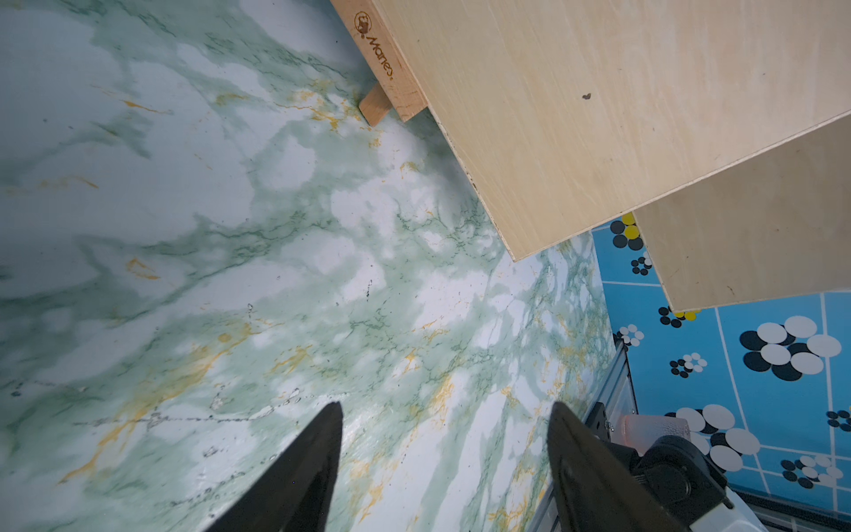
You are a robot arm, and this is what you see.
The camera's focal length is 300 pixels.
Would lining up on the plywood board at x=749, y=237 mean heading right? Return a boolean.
True
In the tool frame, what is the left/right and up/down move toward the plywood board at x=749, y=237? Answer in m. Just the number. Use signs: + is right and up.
(0.313, -0.037)
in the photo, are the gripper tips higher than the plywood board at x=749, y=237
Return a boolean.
False
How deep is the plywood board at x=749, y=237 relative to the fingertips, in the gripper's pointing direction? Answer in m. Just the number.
0.211
